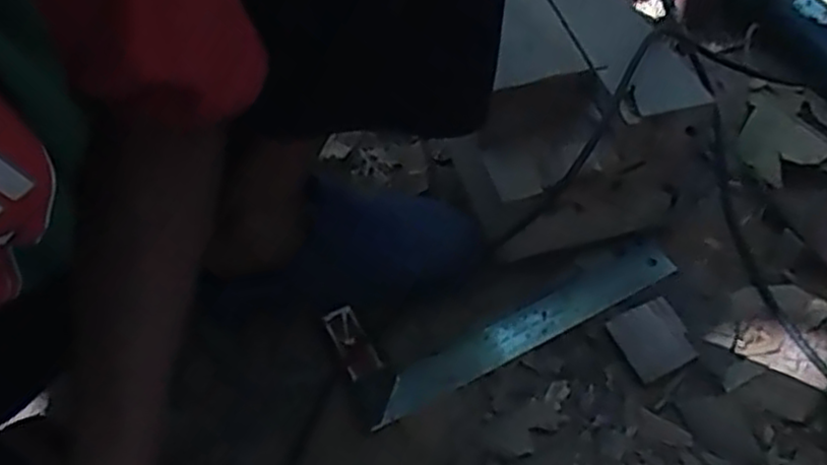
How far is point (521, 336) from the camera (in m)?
0.646
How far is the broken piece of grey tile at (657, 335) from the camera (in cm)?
62.9
